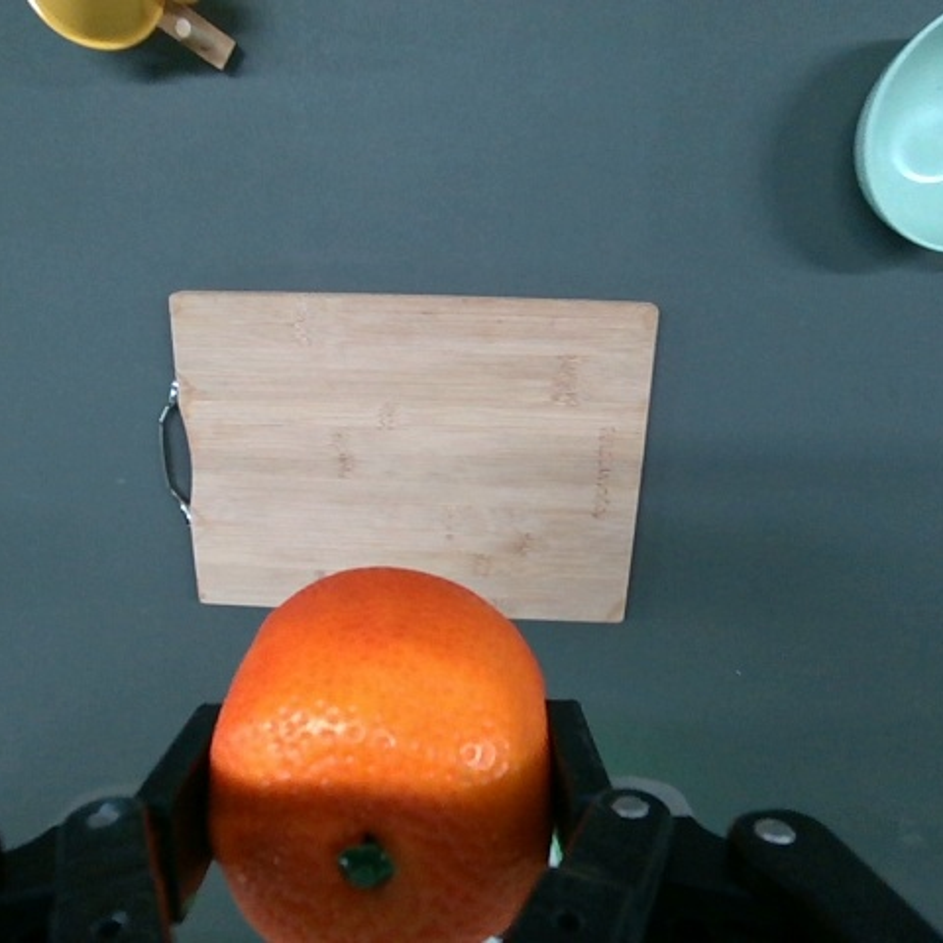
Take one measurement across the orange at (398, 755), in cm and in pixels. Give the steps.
Real span ≈ 6.1 cm
Opposite edges: (211, 755), (547, 755)
Span in the image = 547 − 211 = 336 px
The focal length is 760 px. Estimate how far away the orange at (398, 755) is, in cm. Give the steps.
Depth = focal length × real span / span in the image = 760 × 6.1 / 336 = 13.8 cm
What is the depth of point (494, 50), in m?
0.466
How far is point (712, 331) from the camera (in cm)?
51.4
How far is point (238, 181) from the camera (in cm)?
49.9
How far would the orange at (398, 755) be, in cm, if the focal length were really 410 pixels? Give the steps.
Depth = focal length × real span / span in the image = 410 × 6.1 / 336 = 7.4 cm
